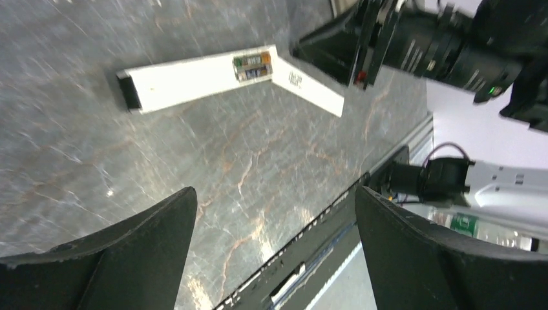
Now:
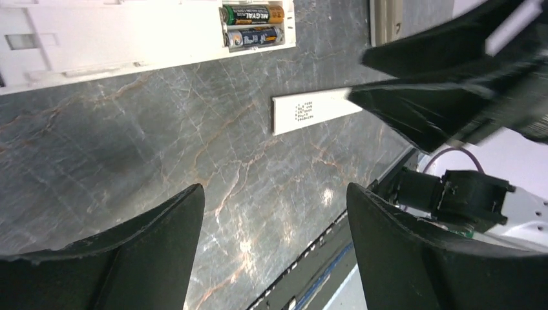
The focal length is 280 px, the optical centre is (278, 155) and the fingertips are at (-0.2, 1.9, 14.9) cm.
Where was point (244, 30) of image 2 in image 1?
[247, 70]
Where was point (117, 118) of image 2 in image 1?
[181, 125]
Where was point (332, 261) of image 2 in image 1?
[334, 237]
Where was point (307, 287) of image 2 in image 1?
[314, 256]
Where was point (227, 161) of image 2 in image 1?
[244, 151]
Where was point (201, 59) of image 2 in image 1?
[224, 90]
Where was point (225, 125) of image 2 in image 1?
[241, 128]
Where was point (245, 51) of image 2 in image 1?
[248, 82]
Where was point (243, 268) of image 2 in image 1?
[261, 230]
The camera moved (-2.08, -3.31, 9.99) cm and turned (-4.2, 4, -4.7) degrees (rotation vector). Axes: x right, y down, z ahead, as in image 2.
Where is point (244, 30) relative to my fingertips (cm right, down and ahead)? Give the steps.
Same point in image 1: (247, 70)
Lens distortion: small
Corrected for the turn = (247, 70) rotated by (4.2, -4, 4.7) degrees = (234, 43)
Shift in y = 43 − 30 = 13 px
Pixels from centre = 43 − 155 = -112 px
Depth = (focal length × move down − pixels from centre × move ahead) / shift = (280 × (-3.31) − (-112) × 9.99) / 13 = (-926.8 − (-1118.88)) / 13 = 192.08 / 13 = 14.8 cm
Right of the camera = (x − centre x) × depth / focal length = (244 − 278) × 14.8 / 280 = -1.8 cm
Down from the camera = (y − centre y) × depth / focal length = (30 − 155) × 14.8 / 280 = -6.6 cm
Offset = (right, down, depth) − fingertips = (-1.8, -6.6, 14.8) − (-0.2, 1.9, 14.9) = (-1.6, -8.5, -0.1) cm
Would closing now pinch that exact spot? no
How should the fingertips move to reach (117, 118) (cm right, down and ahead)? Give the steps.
Same point in image 1: (181, 125)
Lens distortion: small
Corrected for the turn = (181, 125) rotated by (4.2, -4, 4.7) degrees = (161, 94)
Shift in x = 161 − 117 = 44 px
Pixels from centre = 161 − 278 = -117 px
Depth = (focal length × move right − pixels from centre × move ahead) / shift = (280 × (-2.08) − (-117) × 9.99) / 44 = (-582.4 − (-1168.83)) / 44 = 586.43 / 44 = 13.3 cm
Right of the camera = (x − centre x) × depth / focal length = (117 − 278) × 13.3 / 280 = -7.6 cm
Down from the camera = (y − centre y) × depth / focal length = (118 − 155) × 13.3 / 280 = -1.8 cm
Offset = (right, down, depth) − fingertips = (-7.6, -1.8, 13.3) − (-0.2, 1.9, 14.9) = (-7.4, -3.7, -1.6) cm
Would closing now pinch that exact spot? no
